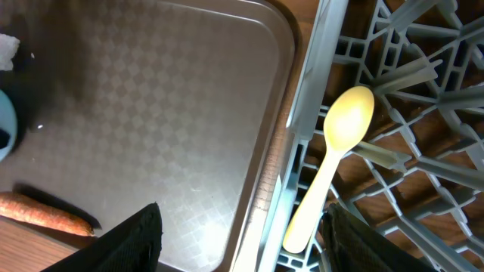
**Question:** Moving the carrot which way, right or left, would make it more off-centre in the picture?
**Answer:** Left

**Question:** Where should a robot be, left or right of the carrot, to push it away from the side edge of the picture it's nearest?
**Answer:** Left

